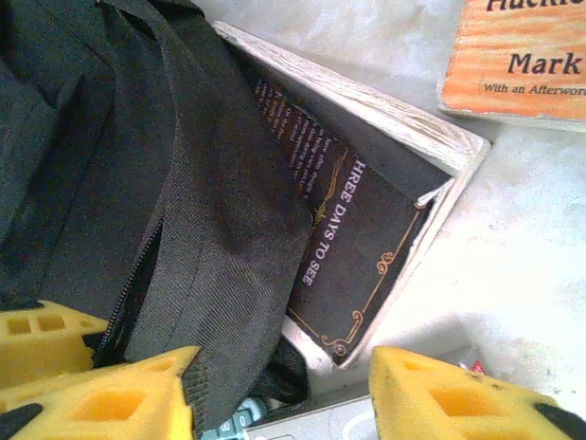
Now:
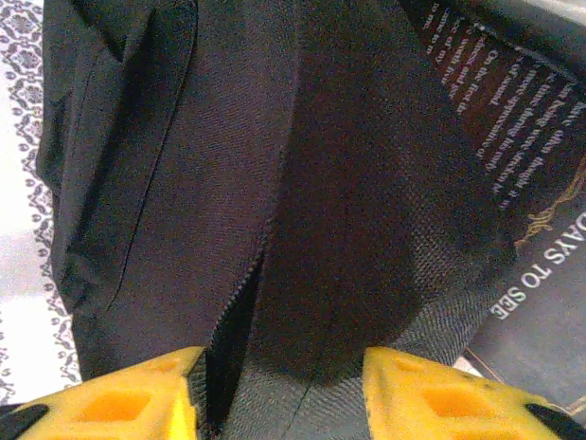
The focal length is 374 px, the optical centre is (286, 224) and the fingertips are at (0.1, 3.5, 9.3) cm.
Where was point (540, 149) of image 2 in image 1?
[314, 167]
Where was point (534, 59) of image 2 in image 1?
[305, 114]
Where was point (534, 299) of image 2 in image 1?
[323, 265]
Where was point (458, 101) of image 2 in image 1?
[275, 139]
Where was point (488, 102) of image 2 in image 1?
[289, 139]
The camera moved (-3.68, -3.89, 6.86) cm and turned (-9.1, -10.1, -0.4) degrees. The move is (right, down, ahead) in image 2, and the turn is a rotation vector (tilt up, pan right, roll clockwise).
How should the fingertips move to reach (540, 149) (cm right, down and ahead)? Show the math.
Match in image 1: (314, 167)
Lens distortion: small
Corrected for the turn = (314, 167) rotated by (9.1, 10.1, 0.4) degrees = (385, 102)
Disparity in x = 385 - 540 = -155 px
Pixels from centre = 385 - 286 = 99 px
Depth = (focal length * move right - pixels from centre * move ahead) / disparity = (374 * (-3.68) - 99 * 6.86) / (-155) = (-1376.32 - 679.14) / (-155) = -2055.46 / (-155) = 13.3 cm
Right of the camera: about 9.2 cm
Down from the camera: about -2.7 cm
From the fingertips = (right, down, depth) - fingertips = (9.2, -2.7, 13.3) - (0.1, 3.5, 9.3) = (9.1, -6.2, 4.0) cm
Between the fingers? no
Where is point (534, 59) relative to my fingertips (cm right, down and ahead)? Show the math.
Match in image 1: (305, 114)
Lens distortion: small
Corrected for the turn = (305, 114) rotated by (9.1, 10.1, 0.4) degrees = (377, 42)
Disparity in x = 377 - 534 = -157 px
Pixels from centre = 377 - 286 = 91 px
Depth = (focal length * move right - pixels from centre * move ahead) / disparity = (374 * (-3.68) - 91 * 6.86) / (-157) = (-1376.32 - 624.26) / (-157) = -2000.58 / (-157) = 12.7 cm
Right of the camera: about 8.6 cm
Down from the camera: about -5.7 cm
From the fingertips = (right, down, depth) - fingertips = (8.6, -5.7, 12.7) - (0.1, 3.5, 9.3) = (8.5, -9.2, 3.4) cm
Between the fingers? no
